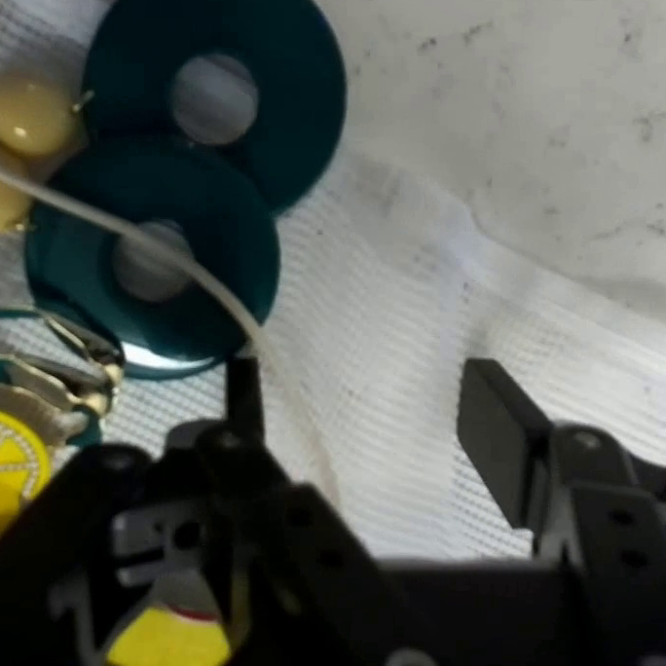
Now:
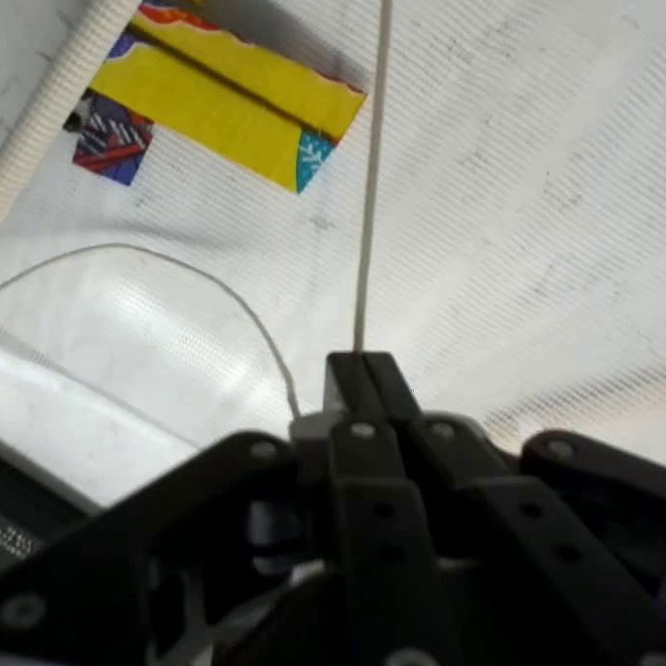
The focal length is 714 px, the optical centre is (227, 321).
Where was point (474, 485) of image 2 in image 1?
on the gripper
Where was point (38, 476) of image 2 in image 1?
out of view
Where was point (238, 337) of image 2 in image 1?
out of view
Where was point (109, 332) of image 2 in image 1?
out of view
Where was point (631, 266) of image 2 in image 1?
out of view
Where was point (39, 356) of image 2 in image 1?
out of view
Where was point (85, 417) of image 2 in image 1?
out of view
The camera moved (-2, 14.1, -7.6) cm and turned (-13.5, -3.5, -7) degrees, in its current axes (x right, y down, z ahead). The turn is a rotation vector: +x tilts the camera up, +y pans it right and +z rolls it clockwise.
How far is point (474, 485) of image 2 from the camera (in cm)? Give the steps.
Same point in image 1: it moves with the camera, so can't triangulate
Depth ≈ 10.4 cm
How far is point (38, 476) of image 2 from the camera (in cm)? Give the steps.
Same point in image 1: out of view, so can't triangulate
Depth ≈ 35.9 cm
